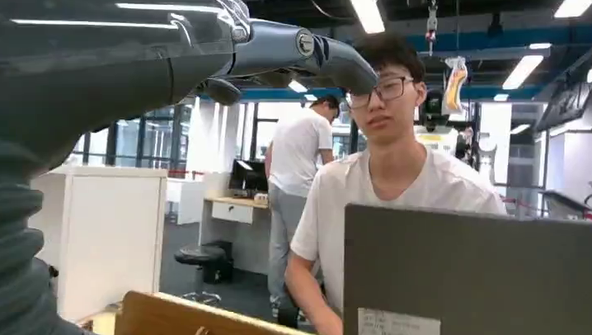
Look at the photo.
The z-distance from the camera to the surface at column 241, row 327 is 0.27 metres.
In the real scene, the surface at column 241, row 327 and the surface at column 171, row 327 are separated by 0.07 metres, point to point.
The surface at column 461, row 315 sits 0.26 metres from the camera.
From the lens, the surface at column 104, row 306 is about 0.57 metres away.
Relative to the camera, the surface at column 171, row 327 sits at a depth of 0.30 metres.
By my estimate, the surface at column 160, row 317 is 0.30 metres from the camera.
Straight-line distance, the surface at column 461, row 315 to the surface at column 104, row 306: 0.55 metres.
